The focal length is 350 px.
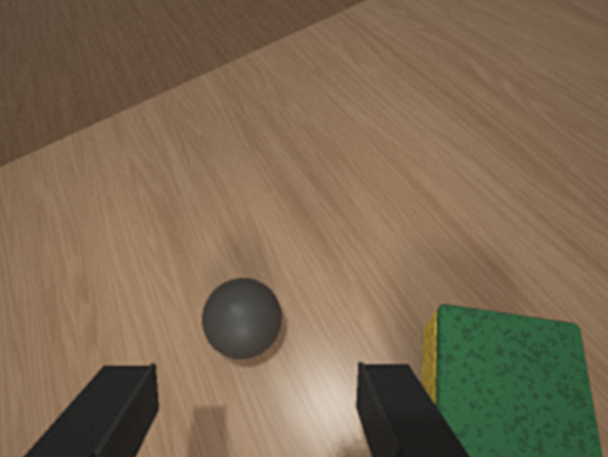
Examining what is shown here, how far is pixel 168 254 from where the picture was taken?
0.771 ft

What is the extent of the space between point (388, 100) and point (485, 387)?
8.77 inches

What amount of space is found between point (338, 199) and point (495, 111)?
0.459ft

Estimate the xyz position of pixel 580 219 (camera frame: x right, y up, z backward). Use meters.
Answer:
(0.166, 0.005, -0.218)

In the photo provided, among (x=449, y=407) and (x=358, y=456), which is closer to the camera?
(x=449, y=407)

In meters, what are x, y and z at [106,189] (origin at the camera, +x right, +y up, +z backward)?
(-0.160, 0.031, -0.272)

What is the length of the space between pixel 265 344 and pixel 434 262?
11.3 centimetres

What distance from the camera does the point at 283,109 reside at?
11.71 inches

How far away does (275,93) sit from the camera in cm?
30.9

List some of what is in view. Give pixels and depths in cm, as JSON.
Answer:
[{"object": "ball", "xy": [242, 318], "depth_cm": 16.3}, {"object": "sponge", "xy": [520, 407], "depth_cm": 13.7}]

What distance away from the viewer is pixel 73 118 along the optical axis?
5.216 feet

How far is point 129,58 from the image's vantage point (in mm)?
1793

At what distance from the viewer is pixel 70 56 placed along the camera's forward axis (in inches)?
73.64

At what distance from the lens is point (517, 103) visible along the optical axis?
272 millimetres

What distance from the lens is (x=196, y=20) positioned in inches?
74.83

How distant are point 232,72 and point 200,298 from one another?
22.6 cm
